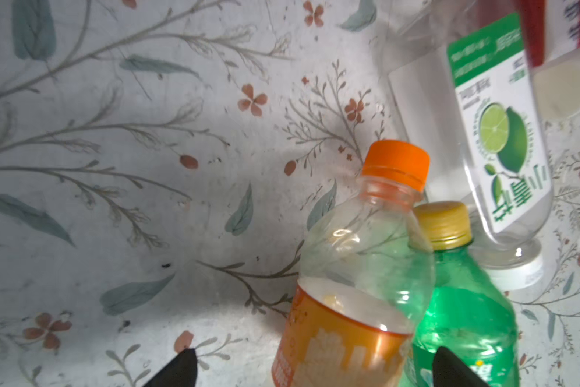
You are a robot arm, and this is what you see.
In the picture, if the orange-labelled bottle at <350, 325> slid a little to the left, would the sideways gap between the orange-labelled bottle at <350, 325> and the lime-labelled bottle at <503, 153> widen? Yes.
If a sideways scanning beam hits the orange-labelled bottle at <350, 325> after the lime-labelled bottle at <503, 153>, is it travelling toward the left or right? Left.
